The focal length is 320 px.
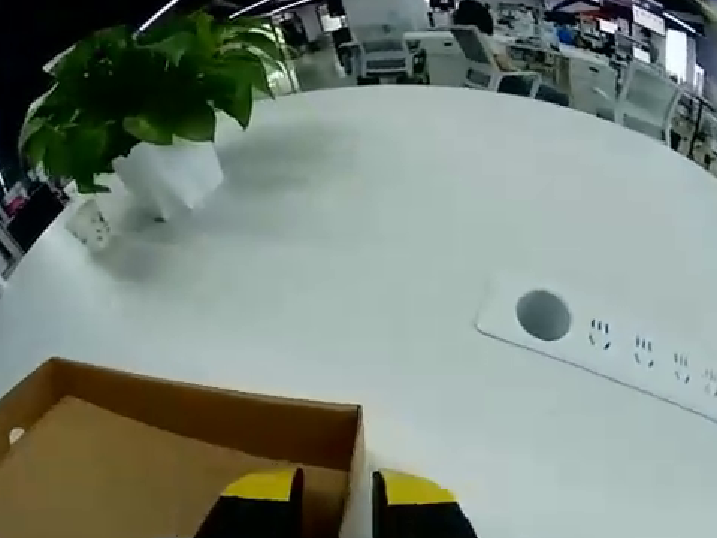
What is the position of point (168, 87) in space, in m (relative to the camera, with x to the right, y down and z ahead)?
(-0.200, -0.214, 0.262)

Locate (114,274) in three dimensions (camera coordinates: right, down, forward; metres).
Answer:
(-0.333, -0.009, 0.341)

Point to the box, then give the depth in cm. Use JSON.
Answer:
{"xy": [129, 461], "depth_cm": 14.4}

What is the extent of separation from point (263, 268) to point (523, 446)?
24.1 cm

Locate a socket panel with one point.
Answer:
(620,365)

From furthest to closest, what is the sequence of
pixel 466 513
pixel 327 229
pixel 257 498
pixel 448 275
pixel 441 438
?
pixel 327 229
pixel 448 275
pixel 441 438
pixel 466 513
pixel 257 498

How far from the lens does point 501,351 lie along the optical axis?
0.176m

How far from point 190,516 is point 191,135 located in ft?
1.183

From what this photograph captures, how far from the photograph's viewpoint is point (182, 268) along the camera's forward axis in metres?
0.303

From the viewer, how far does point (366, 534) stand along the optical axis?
11.5 centimetres

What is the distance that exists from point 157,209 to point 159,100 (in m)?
0.179

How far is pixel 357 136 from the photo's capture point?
0.453 m

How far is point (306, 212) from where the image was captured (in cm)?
32.0

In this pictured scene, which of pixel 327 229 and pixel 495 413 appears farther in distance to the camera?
pixel 327 229

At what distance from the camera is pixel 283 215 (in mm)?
326

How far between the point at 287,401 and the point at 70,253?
69.5 centimetres

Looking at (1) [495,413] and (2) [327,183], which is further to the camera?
(2) [327,183]

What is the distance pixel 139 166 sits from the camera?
316 millimetres

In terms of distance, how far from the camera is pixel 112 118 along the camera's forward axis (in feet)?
0.774
